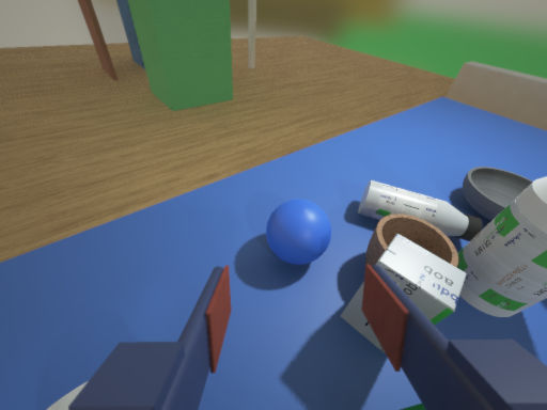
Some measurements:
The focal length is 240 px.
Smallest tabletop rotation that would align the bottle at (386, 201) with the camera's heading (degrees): 73°
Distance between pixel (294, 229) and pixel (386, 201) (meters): 0.139 m
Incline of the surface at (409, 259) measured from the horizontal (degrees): 0°
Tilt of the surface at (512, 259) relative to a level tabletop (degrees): 90°
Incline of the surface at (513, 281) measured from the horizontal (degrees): 90°
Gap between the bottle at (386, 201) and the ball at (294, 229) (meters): 0.069 m
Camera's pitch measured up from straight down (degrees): 47°
